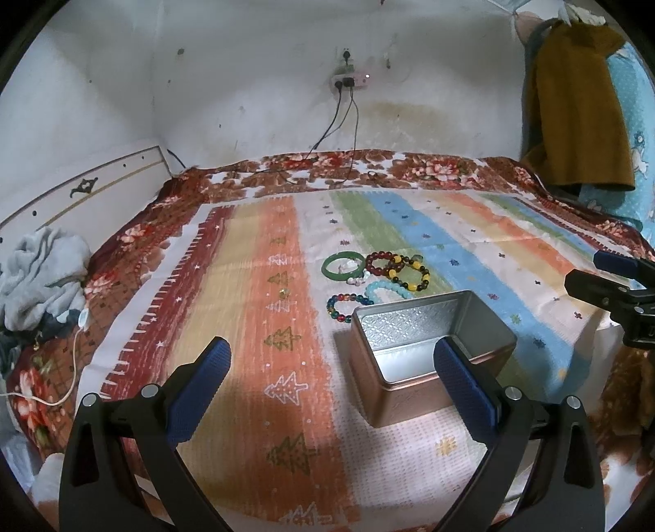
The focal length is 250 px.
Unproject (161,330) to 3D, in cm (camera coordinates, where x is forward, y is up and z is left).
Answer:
(28.4, -8.3, 23.7)

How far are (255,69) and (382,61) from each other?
613 mm

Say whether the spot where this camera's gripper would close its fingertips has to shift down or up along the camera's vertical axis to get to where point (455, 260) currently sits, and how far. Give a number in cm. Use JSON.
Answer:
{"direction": "up", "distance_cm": 5.4}

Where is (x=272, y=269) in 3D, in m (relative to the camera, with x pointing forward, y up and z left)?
(0.426, 0.001, 0.103)

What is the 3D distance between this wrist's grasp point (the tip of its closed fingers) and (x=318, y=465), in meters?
0.129

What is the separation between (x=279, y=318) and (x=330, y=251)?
0.202m

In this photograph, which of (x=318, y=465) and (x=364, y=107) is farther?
(x=364, y=107)

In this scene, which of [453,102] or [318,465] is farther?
[453,102]

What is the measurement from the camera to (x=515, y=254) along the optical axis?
0.466 metres

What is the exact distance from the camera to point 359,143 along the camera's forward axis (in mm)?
1133

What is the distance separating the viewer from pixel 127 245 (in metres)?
0.510

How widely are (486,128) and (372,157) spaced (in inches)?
31.01

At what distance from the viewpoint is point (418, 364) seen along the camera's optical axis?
0.253m

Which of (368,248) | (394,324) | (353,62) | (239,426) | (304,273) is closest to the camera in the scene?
(239,426)

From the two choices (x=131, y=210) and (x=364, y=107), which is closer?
(x=131, y=210)

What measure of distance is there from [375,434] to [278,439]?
8.4 cm

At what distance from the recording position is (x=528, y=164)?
1094mm

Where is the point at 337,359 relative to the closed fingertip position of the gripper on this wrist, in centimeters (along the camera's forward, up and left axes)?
(13.0, -6.2, -0.7)

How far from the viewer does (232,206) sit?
2.406ft

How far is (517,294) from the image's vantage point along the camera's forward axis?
0.348m

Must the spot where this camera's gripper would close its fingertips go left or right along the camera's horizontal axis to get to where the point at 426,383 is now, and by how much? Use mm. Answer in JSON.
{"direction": "right", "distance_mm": 70}

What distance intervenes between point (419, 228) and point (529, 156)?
4.272 feet

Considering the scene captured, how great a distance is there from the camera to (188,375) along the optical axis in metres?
0.072

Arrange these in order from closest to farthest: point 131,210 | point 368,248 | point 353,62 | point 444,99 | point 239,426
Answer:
point 239,426 < point 368,248 < point 131,210 < point 353,62 < point 444,99

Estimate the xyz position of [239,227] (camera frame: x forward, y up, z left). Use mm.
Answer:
(588, 107, 229)

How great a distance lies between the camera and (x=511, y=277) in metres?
0.393

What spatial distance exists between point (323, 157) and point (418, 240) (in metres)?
0.788
